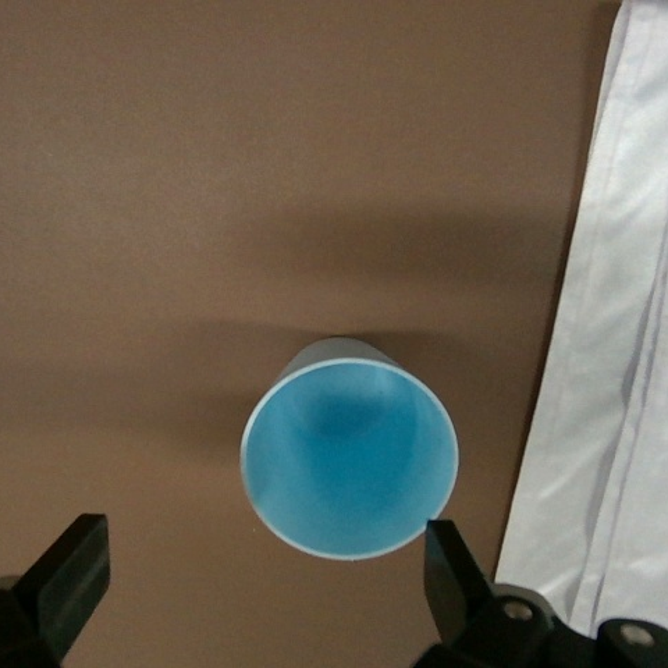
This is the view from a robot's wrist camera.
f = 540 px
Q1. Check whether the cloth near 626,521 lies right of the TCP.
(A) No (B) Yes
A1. (B) Yes

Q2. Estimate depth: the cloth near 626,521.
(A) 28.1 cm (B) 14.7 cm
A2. (A) 28.1 cm

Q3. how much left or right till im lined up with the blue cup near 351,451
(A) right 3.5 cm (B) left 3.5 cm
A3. (A) right 3.5 cm

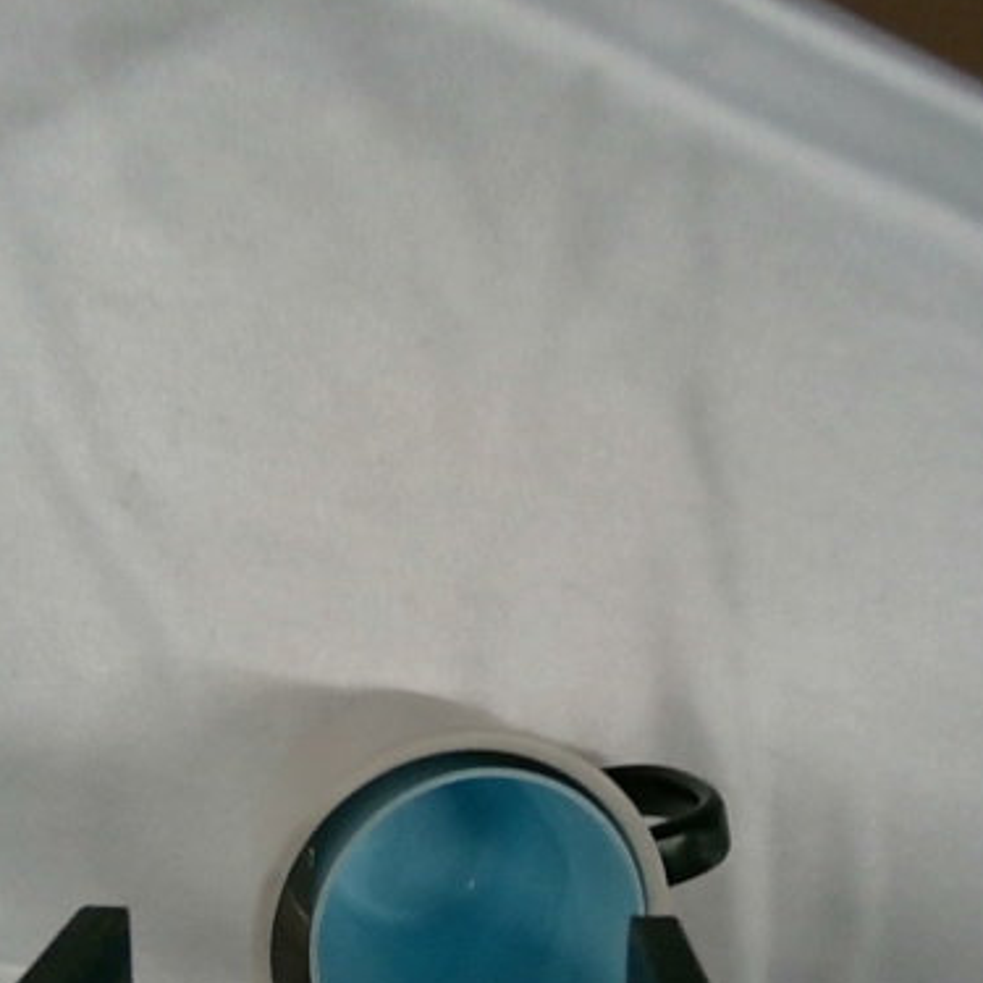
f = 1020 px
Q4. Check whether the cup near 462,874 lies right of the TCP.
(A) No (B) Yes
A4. (B) Yes

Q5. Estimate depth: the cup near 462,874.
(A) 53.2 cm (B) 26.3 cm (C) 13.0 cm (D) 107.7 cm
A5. (B) 26.3 cm

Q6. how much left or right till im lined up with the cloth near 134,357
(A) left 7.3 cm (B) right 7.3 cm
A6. (A) left 7.3 cm

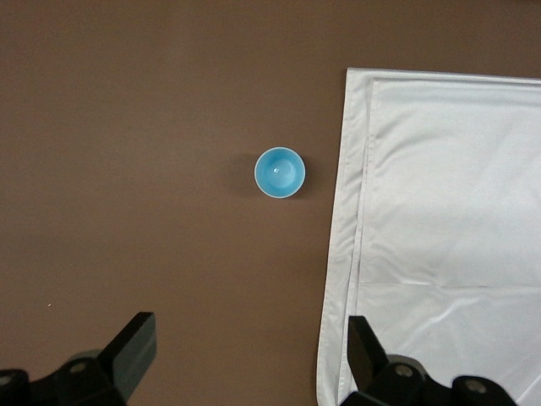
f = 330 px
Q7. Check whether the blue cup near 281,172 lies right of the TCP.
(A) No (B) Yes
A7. (B) Yes

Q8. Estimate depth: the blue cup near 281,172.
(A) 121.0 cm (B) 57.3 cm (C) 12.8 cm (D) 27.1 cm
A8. (B) 57.3 cm

